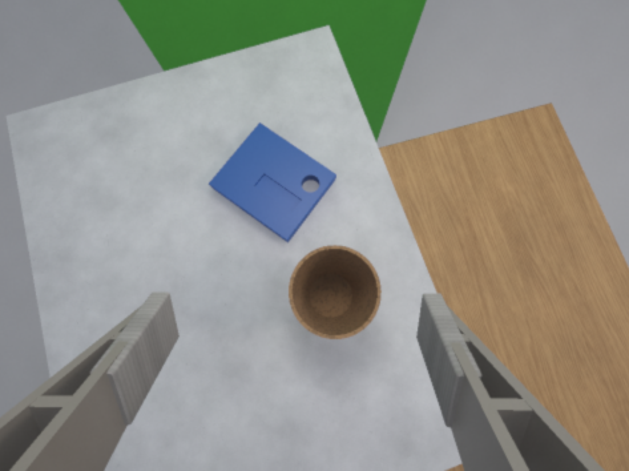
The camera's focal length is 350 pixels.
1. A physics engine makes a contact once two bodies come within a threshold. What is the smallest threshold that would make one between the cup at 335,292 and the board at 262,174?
approximately 4.9 centimeters
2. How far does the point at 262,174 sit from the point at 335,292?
approximately 15.8 centimeters
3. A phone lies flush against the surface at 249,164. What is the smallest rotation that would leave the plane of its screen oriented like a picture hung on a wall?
approximately 90°
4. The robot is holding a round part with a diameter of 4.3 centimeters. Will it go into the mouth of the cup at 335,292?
yes
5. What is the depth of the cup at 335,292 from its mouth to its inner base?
approximately 9.5 centimeters
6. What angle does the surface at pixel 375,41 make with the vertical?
approximately 0°
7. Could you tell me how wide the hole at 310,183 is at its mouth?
approximately 2.1 centimeters
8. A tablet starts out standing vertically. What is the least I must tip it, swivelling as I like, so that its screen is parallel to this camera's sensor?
approximately 78°
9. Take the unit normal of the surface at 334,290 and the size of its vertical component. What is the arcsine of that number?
approximately 90°
